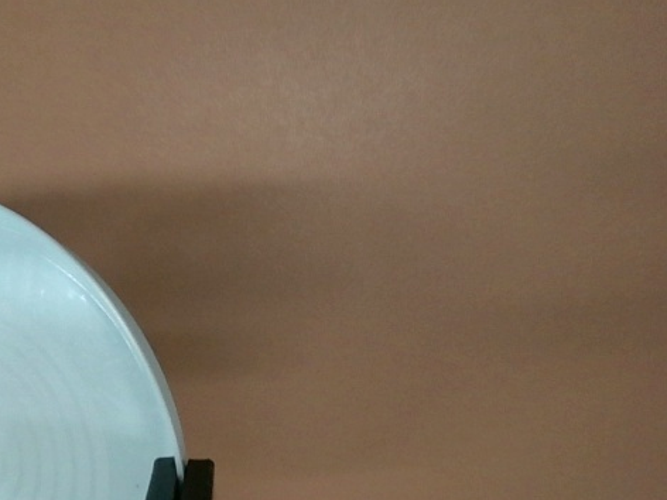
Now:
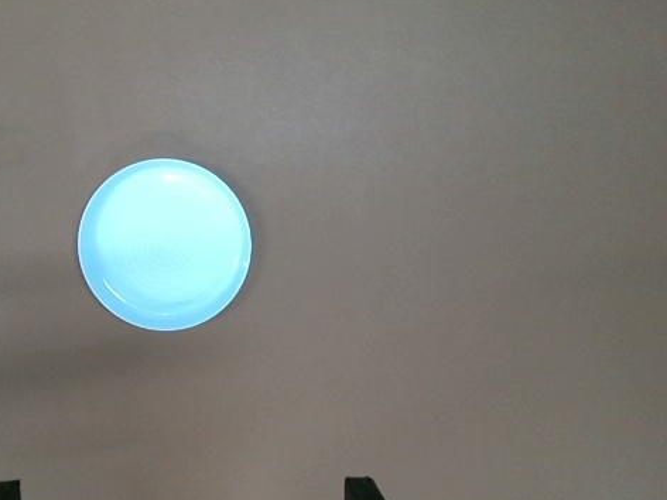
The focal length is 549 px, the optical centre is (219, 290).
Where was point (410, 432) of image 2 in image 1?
out of view
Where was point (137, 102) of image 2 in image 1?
[49, 88]
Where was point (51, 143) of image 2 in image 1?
out of view
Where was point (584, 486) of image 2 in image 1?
out of view
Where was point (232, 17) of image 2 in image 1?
out of view
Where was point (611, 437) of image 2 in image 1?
out of view
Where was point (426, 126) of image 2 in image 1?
[571, 168]
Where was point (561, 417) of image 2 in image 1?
out of view
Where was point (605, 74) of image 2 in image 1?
out of view
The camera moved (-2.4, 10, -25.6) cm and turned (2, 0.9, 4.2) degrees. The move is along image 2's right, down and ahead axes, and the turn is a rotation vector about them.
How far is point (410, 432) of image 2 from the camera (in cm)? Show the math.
Same point in image 1: out of view, so can't triangulate
Depth ≈ 65.6 cm
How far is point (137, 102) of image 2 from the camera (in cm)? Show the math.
Same point in image 1: (49, 88)
Lens distortion: small
Corrected for the turn = (49, 88) rotated by (-2, -0.9, -4.2) degrees = (28, 122)
Disparity in x = 28 − 137 = -109 px
Pixels from centre = 28 − 219 = -191 px
Depth = (focal length × move right − pixels from centre × move ahead) ÷ disparity = (549 × (-2.4) − (-191) × (-25.6)) ÷ (-109) = (-1317.6 − 4889.6) ÷ (-109) = -6207.2 ÷ (-109) = 56.9 cm
